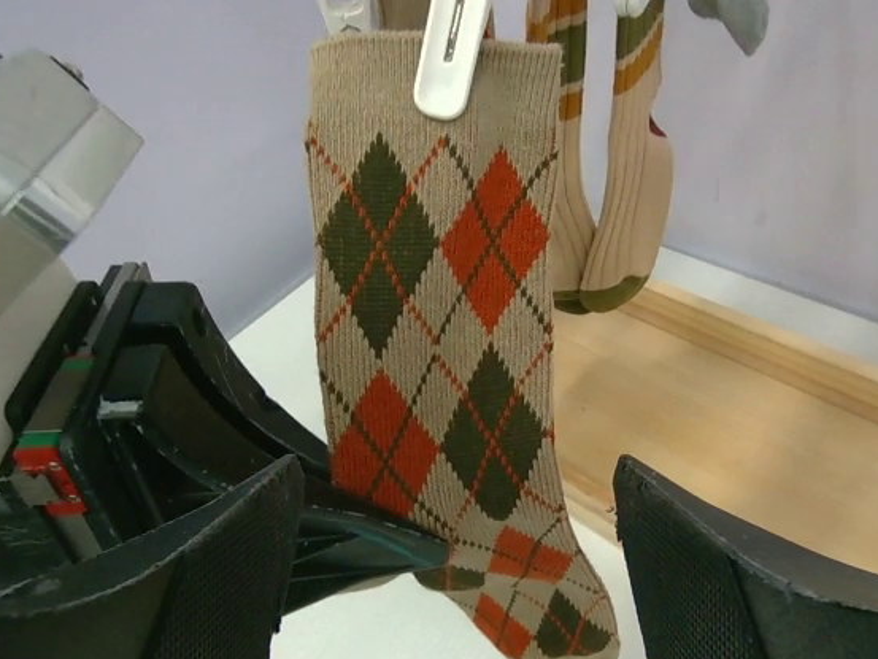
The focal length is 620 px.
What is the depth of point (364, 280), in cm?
17.5
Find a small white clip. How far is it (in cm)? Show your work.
Location: (456, 23)
Endpoints: (422, 49), (475, 62)
Apparent size = √((475 − 422)² + (62 − 49)²) = 55 px
True size ≈ 1.4 cm
Distance from the camera = focal length × true size ÷ apparent size = 620 × 1.4 ÷ 55 = 15.8 cm
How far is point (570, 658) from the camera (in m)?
0.273
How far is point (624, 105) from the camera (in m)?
0.399
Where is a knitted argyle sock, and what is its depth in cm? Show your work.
Location: (435, 334)
Endpoints: (321, 371), (552, 348)
Apparent size = √((552 − 321)² + (371 − 348)²) = 232 px
True size ≈ 6.9 cm
Distance from the camera = focal length × true size ÷ apparent size = 620 × 6.9 ÷ 232 = 18.4 cm
